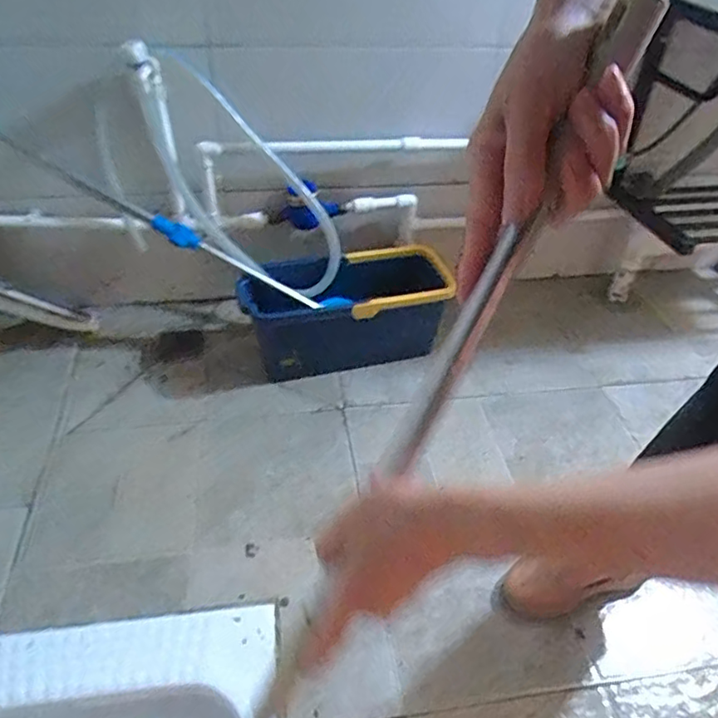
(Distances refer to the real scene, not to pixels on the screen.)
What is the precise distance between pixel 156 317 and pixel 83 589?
0.695 metres

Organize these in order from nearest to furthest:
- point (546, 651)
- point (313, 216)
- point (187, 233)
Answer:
point (546, 651) < point (187, 233) < point (313, 216)

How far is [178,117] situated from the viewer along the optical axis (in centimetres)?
119.4

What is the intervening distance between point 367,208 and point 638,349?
2.475ft

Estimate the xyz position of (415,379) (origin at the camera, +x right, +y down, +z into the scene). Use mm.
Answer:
(126, 45, 1280)

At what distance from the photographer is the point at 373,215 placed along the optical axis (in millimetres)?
1343

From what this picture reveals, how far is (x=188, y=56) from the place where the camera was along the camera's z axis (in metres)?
1.034

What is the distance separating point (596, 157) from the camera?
12.21 inches

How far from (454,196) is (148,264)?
0.743 m

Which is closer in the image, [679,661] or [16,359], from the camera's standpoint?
[679,661]

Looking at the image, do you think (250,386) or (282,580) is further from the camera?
(250,386)

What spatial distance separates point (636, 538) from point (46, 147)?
1184 millimetres

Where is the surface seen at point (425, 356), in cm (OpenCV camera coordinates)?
(15.2, -0.5, 132.9)

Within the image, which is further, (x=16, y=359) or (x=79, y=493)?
(x=16, y=359)

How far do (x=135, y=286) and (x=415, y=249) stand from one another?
0.673m

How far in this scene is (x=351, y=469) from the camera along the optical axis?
111.6 cm

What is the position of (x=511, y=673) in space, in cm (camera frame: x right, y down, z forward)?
(22.3, 45.9, 84.2)

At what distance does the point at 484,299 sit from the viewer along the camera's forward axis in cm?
34.2

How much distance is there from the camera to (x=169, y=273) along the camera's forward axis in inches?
54.78

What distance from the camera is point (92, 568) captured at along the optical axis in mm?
935

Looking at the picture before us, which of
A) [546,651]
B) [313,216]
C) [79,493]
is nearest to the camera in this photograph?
[546,651]

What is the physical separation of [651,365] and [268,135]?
1.042m

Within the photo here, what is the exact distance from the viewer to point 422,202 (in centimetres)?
135.9
